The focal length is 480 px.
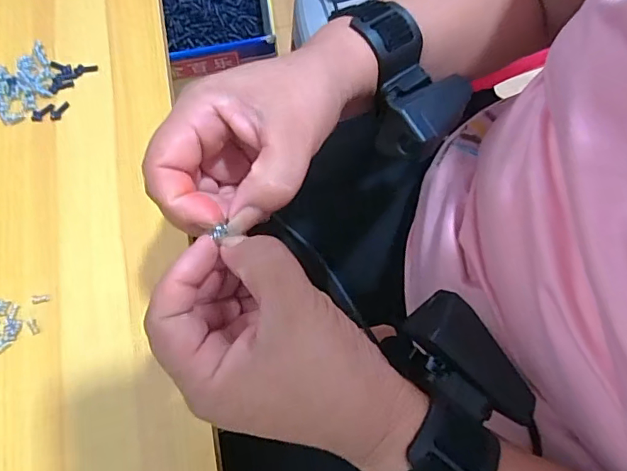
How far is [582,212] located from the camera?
215 millimetres

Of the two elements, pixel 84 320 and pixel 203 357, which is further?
pixel 84 320

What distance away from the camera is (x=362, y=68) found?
0.254 m

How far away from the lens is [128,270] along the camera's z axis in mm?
356

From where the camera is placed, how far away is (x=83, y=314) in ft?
1.149

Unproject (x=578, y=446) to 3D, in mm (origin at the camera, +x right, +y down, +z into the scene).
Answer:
(145, 114, 270)

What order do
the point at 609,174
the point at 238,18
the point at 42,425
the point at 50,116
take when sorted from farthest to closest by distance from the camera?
the point at 238,18 > the point at 50,116 > the point at 42,425 > the point at 609,174

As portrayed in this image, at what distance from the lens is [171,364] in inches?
8.00

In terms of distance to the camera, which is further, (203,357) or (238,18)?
(238,18)

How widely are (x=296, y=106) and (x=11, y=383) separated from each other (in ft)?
0.909

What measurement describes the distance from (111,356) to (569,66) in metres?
0.333

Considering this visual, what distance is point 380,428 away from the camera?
20.0 centimetres

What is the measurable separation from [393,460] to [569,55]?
20.4 centimetres

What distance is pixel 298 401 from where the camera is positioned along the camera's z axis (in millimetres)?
195

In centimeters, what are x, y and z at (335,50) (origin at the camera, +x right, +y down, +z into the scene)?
(1.2, -9.9, 24.9)

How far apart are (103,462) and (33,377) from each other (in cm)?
7.6

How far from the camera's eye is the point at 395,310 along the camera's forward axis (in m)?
0.406

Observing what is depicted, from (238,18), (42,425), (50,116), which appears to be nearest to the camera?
(42,425)

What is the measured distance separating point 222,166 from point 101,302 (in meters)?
0.165

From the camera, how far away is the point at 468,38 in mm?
288

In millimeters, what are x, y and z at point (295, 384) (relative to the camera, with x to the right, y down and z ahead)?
(-7, 58, 194)

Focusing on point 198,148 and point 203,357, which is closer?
point 203,357

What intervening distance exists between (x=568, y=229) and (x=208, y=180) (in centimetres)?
18.2
